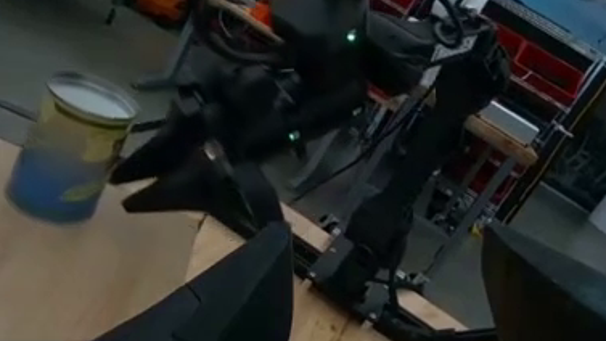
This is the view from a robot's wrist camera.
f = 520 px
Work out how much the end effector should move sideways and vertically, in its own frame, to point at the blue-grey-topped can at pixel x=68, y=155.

left by 21.7 cm, down by 7.0 cm

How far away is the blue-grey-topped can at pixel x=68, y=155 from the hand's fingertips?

34.6 cm

